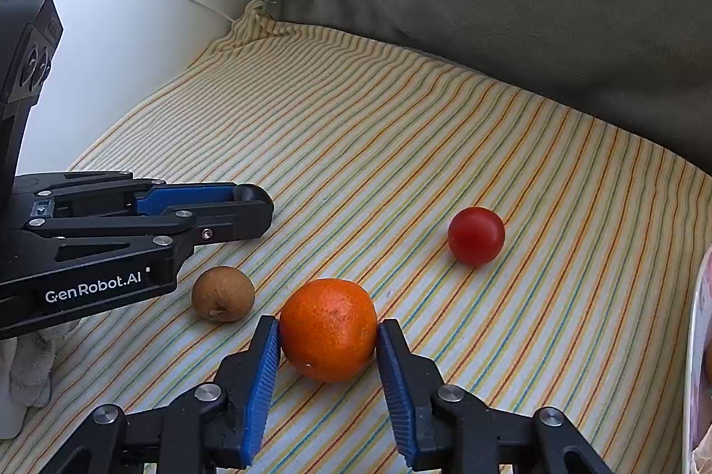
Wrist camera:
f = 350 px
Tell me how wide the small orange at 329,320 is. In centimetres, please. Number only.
3.3
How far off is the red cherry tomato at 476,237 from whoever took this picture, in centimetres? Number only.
13.1
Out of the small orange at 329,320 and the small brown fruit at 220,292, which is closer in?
small orange
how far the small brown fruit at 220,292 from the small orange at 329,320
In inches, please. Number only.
2.1
